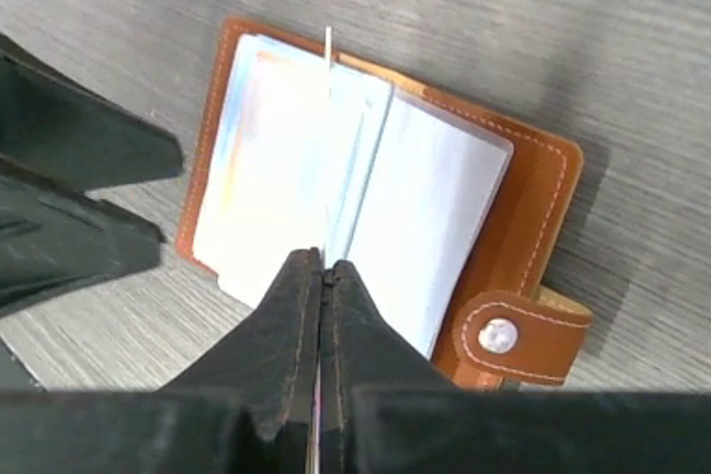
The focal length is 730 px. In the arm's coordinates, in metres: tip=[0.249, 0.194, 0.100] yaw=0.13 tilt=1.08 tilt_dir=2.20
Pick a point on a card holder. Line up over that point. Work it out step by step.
Card holder: at (510, 328)
Where the gripper would land: (489, 251)
Error right in the picture ~ 0.015 m
Error up in the picture ~ -0.017 m
Picture right, in the arm's axes = (cos(yaw), sin(yaw)) = (cos(0.13), sin(0.13)) = (0.992, 0.130)
Picture up, in the arm's axes = (-sin(yaw), cos(yaw)) = (-0.130, 0.992)
Move = error right * picture right + error up * picture up = 0.015 * (0.992, 0.130) + (-0.017) * (-0.130, 0.992) = (0.017, -0.015) m
Goal = tip + move = (0.249, 0.194) + (0.017, -0.015) = (0.266, 0.179) m
Length of the move = sqrt(0.017**2 + (-0.015)**2) = 0.023 m
Lined up before the move (within 0.02 m)? 0.023 >= 0.02, so no
